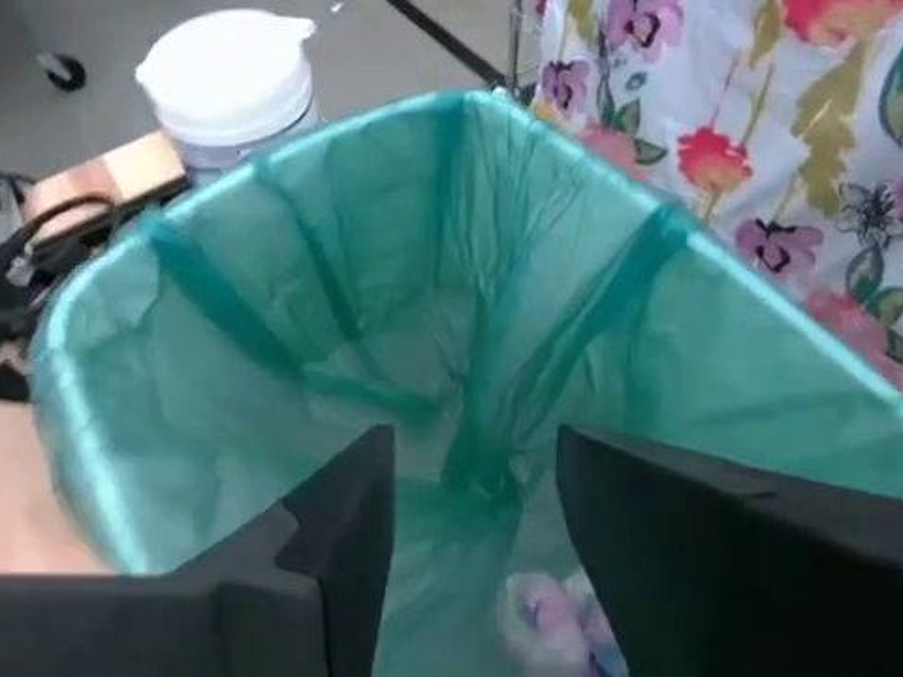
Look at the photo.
- gripper to the small pink-purple wrapper ball located at (x=555, y=612): go left or go right?
- Right
- How far ahead of the fingertips is the small pink-purple wrapper ball located at (x=555, y=612), measured along the gripper's pointing direction?
- About 113 millimetres
- vertical gripper-frame offset to the small pink-purple wrapper ball located at (x=555, y=612)?
- Down 149 millimetres
